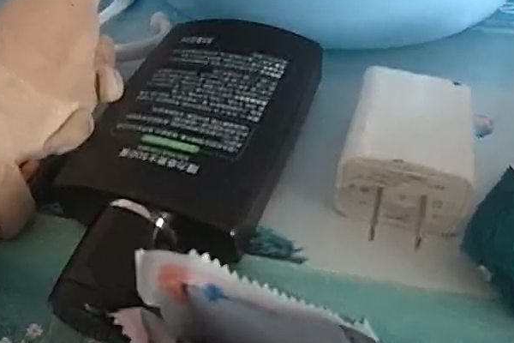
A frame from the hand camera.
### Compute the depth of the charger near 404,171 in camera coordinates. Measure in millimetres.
The depth is 135 mm.

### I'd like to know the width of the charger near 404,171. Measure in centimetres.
About 3.6 cm.

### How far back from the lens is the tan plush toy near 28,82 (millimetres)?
Close to 134 mm.

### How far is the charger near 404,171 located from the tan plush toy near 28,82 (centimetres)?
Approximately 10.8 cm.

